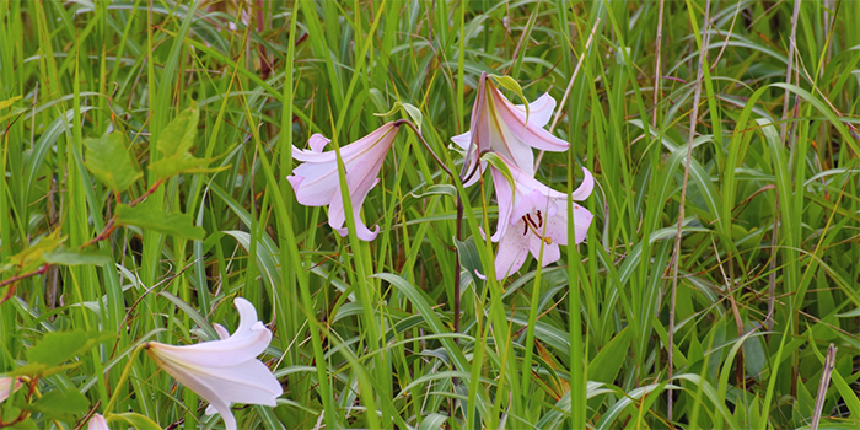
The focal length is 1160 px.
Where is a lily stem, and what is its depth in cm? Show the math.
Position in the image: (458, 225)
Edge pixels: (407, 119), (458, 343)
Size in the image = √((458 - 407)² + (343 - 119)²) = 230 px
True size ≈ 24.7 cm
Depth = focal length × true size / size in the image = 1160 × 24.7 / 230 = 124.6 cm
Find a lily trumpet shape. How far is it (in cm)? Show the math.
Position in the image: (535, 219)
Edge pixels: (495, 258), (587, 170)
Size in the image = √((587 - 495)² + (258 - 170)²) = 127 px
True size ≈ 12.9 cm
Depth = focal length × true size / size in the image = 1160 × 12.9 / 127 = 117.8 cm
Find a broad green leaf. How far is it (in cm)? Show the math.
Position in the image: (159, 221)
Edge pixels: (117, 211), (205, 232)
Size in the image = √((205 - 117)² + (232 - 211)²) = 90 px
True size ≈ 6.7 cm
Depth = focal length × true size / size in the image = 1160 × 6.7 / 90 = 86.4 cm
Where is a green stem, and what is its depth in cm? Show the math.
Position in the image: (123, 379)
Edge pixels: (105, 417), (143, 343)
Size in the image = √((143 - 105)² + (417 - 343)²) = 83 px
True size ≈ 6.6 cm
Depth = focal length × true size / size in the image = 1160 × 6.6 / 83 = 92.2 cm
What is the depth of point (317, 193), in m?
1.180
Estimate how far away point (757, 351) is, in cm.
145.3
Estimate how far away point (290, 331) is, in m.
1.348
